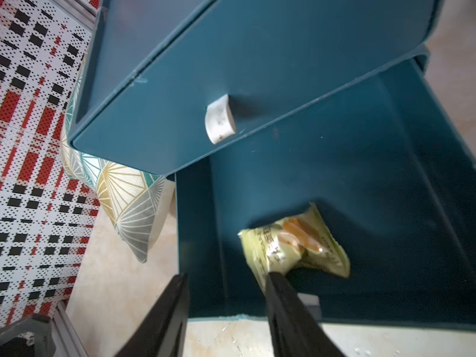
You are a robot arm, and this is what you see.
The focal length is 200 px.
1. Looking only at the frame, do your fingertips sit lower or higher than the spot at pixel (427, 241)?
In the frame, the fingertips appear lower than the spot at pixel (427, 241).
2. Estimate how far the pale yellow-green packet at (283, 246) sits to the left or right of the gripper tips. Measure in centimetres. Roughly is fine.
About 4 cm right.
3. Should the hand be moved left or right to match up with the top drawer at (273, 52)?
Right!
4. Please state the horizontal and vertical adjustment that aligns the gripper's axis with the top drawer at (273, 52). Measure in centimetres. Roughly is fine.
Move the gripper 2 cm right and 9 cm up.
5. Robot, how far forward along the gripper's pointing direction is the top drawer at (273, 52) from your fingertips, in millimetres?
37 mm along the approach axis.
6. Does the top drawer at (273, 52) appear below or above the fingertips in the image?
In the image, the top drawer at (273, 52) is above the fingertips.
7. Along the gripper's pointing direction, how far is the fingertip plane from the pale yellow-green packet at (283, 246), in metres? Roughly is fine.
The pale yellow-green packet at (283, 246): 0.05 m.
